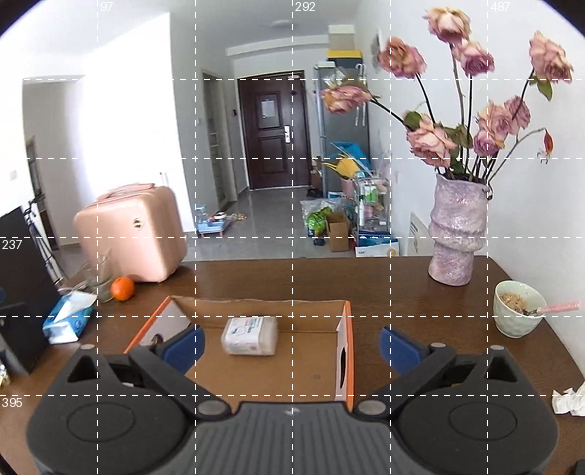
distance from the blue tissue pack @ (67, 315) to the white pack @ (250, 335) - 44 cm
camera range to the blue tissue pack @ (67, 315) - 44 cm
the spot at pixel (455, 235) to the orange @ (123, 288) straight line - 77 cm
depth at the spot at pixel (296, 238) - 281 cm
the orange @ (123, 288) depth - 58 cm
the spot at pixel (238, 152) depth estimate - 432 cm
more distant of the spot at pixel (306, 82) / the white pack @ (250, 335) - The spot at pixel (306, 82)
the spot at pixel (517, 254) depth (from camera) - 51 cm
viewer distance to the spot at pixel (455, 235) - 48 cm
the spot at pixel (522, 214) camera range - 48 cm
